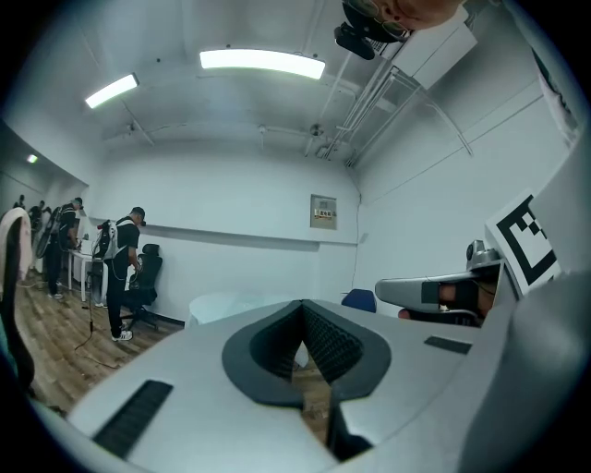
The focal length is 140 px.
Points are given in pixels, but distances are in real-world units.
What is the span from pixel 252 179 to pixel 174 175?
4.269ft

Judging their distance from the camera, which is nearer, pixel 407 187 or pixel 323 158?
pixel 407 187

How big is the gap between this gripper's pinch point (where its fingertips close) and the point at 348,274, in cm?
222.4

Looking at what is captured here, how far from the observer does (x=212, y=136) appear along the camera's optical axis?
1847 millimetres

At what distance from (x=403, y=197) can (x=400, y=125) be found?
1033mm

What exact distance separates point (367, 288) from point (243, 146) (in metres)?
3.015

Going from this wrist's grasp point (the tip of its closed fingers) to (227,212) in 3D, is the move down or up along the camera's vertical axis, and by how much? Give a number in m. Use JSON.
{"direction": "up", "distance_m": 0.364}

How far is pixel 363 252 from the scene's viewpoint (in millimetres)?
2090

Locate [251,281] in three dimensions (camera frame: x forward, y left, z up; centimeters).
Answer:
(185.3, 64.0, -66.3)

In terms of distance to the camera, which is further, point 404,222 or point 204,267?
point 204,267

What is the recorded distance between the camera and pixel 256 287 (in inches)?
72.83

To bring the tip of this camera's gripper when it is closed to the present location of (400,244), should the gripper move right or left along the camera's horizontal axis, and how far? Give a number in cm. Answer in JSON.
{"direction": "right", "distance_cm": 121.9}

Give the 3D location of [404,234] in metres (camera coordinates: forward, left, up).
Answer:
(1.385, -1.251, 0.001)

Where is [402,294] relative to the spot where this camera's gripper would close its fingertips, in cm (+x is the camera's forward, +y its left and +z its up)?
(0.3, -9.6, -0.6)

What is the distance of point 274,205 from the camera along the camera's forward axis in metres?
1.978

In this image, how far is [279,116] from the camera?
1.761m

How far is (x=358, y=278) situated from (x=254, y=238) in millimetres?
1760

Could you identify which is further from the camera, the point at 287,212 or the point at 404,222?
the point at 287,212

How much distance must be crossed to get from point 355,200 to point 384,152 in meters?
0.914

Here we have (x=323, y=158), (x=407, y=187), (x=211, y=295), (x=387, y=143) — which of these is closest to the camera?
(x=211, y=295)

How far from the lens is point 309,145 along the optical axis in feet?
6.589

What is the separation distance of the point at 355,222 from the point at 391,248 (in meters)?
0.802

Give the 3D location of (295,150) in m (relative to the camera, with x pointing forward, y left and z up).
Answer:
(2.243, 0.038, 1.489)

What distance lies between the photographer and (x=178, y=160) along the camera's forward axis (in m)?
1.744

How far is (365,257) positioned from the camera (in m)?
2.031

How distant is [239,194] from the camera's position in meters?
1.890

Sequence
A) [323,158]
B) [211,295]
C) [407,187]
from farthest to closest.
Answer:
[323,158]
[407,187]
[211,295]
